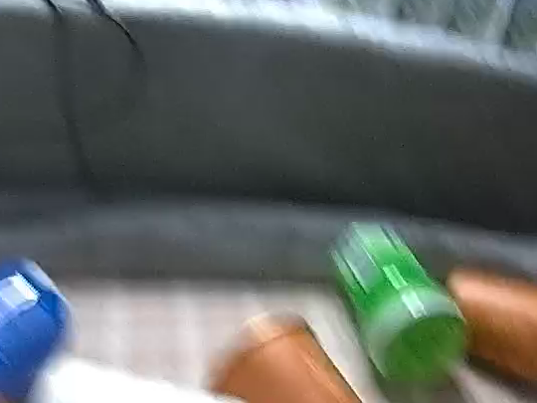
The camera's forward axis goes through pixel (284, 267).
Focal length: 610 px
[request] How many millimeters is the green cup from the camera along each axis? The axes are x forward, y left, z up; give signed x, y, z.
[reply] (367, -83, -39)
